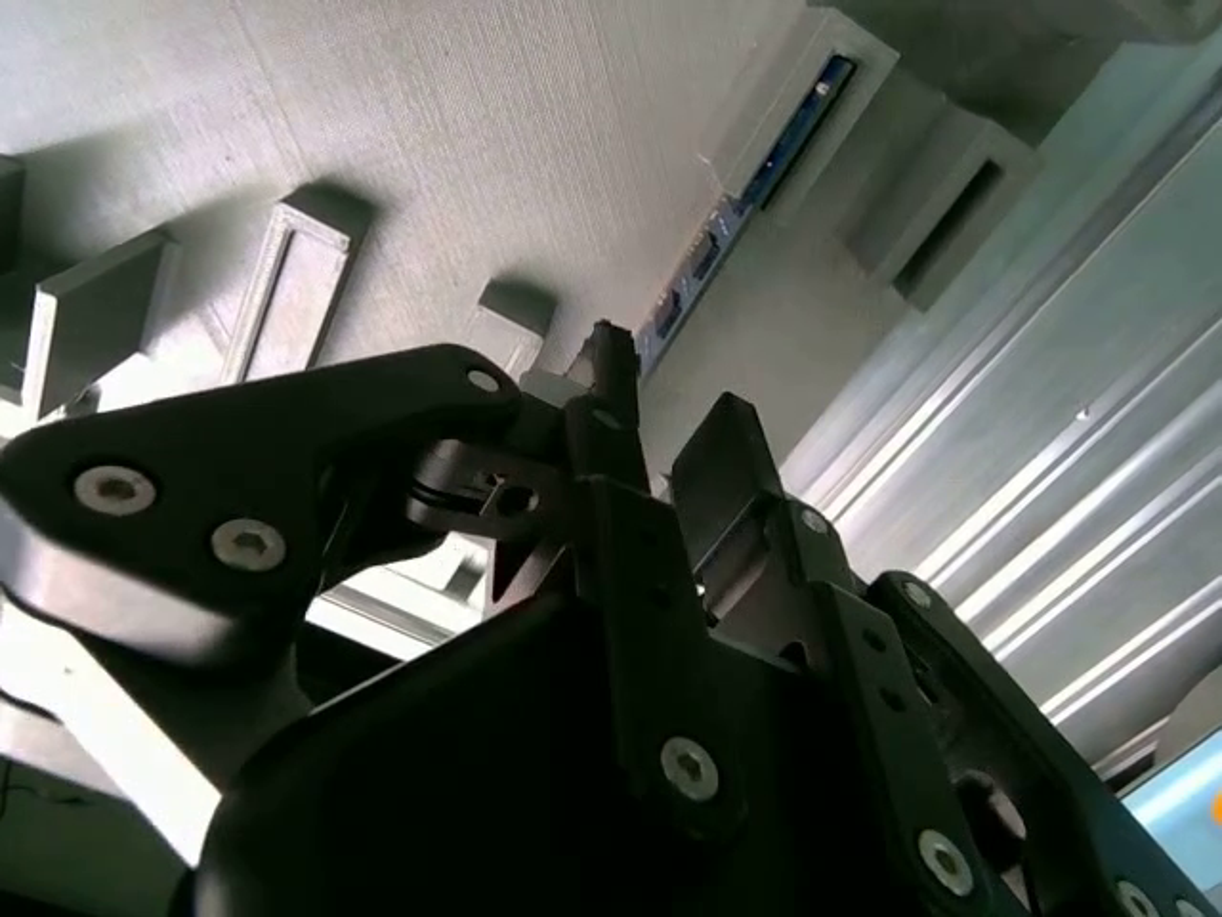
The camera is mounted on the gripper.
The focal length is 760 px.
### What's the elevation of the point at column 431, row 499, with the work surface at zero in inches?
3.4

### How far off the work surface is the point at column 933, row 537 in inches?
0.0

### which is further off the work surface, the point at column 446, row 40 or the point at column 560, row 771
point at column 560, row 771

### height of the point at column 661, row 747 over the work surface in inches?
5.2

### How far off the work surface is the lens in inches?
6.9

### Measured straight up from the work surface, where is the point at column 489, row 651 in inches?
4.7

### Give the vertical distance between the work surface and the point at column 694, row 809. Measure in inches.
5.4

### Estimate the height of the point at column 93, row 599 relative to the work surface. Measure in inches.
5.0

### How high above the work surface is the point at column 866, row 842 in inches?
5.3

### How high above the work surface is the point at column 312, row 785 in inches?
5.5

